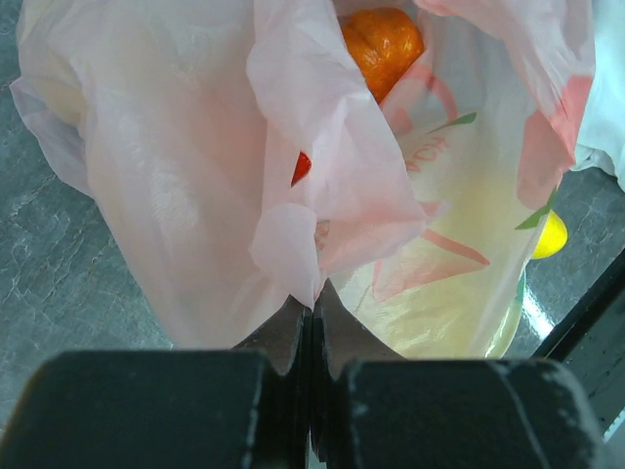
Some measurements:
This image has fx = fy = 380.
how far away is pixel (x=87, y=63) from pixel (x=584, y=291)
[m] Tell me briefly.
Just about 0.519 m.

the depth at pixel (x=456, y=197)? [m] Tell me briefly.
0.267 m from the camera.

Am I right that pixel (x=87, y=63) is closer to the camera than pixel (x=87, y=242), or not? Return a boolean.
True

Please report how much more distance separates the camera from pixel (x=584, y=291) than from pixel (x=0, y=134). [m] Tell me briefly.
By about 0.175 m.

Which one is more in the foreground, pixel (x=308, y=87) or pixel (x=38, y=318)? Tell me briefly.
The nearer one is pixel (x=308, y=87).

